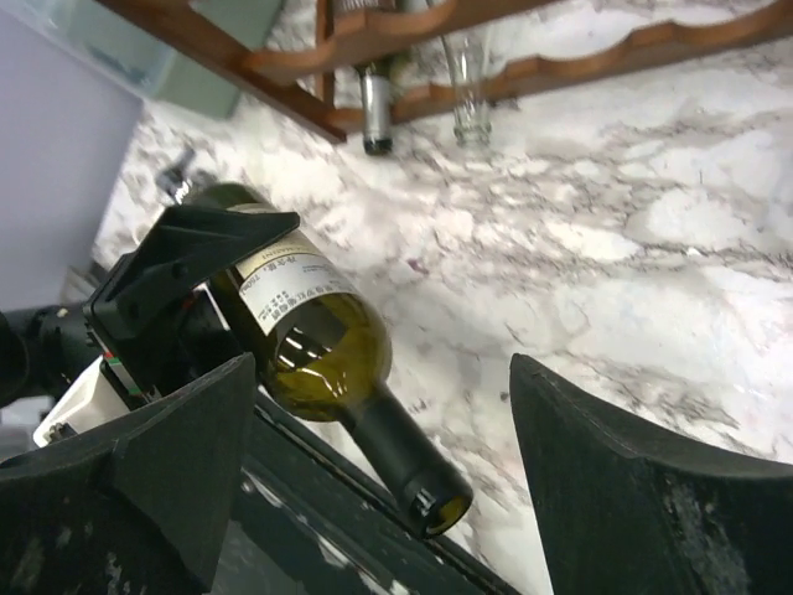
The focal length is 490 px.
Input: what's the x/y/z offset of the wine bottle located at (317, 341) from the fingertips in mm? camera axes: x right, y down, z forward
Output: (-35, 0, 91)
Input: Estimate the white label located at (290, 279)'s position minus the fingertip point, component-wise along the camera axes x right, y down, z forward, in mm.
Output: (-53, -31, 112)
